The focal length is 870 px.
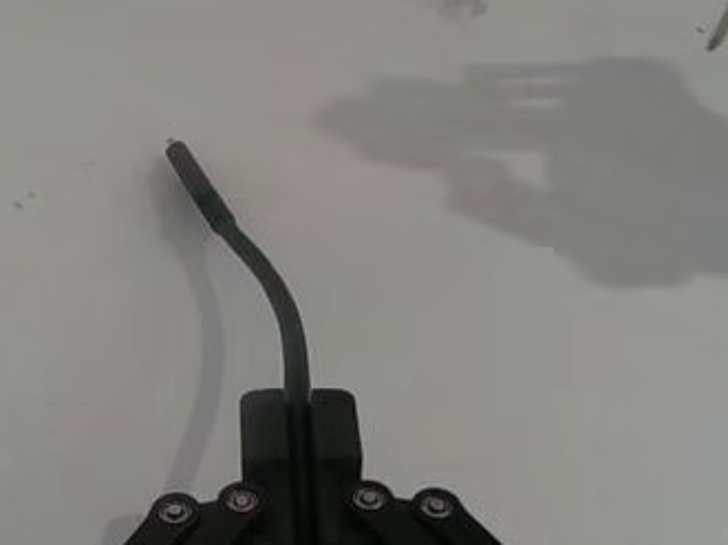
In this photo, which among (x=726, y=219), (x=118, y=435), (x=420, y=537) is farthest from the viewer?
(x=726, y=219)

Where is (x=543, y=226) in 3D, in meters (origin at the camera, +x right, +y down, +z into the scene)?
(0.053, -0.013, 0.271)

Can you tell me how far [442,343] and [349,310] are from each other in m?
0.03

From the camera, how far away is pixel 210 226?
0.26m

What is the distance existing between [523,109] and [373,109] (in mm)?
50

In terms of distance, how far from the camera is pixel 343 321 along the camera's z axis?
0.793 ft

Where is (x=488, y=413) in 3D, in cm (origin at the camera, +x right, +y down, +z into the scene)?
(3.2, 3.7, 22.8)

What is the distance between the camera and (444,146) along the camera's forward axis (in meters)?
0.29

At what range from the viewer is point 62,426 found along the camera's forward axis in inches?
8.01

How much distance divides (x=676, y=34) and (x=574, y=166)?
85 millimetres

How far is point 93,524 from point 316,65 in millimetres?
185

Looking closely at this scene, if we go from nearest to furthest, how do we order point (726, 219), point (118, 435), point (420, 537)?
point (420, 537), point (118, 435), point (726, 219)

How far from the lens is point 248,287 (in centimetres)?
24.5

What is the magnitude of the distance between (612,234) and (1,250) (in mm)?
180

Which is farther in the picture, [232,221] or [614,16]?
[614,16]

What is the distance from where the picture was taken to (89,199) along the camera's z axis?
260 mm

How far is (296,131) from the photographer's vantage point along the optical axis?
0.951 ft

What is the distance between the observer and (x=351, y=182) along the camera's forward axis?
277 mm

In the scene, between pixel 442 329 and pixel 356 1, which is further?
pixel 356 1

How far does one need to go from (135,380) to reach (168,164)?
0.08 m

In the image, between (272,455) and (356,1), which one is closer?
(272,455)

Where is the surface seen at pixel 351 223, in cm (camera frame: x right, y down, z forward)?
(-0.4, -1.4, 26.6)

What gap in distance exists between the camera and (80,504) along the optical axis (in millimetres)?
190
